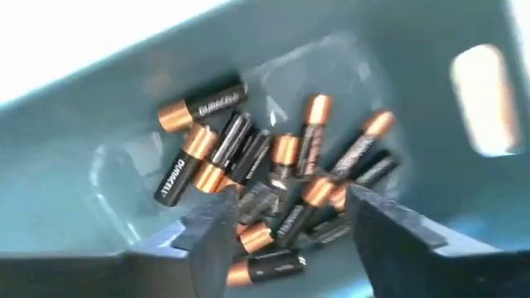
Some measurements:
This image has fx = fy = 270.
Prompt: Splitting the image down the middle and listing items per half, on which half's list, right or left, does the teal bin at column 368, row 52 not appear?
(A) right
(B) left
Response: B

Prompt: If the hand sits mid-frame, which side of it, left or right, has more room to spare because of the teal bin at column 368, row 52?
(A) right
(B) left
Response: B

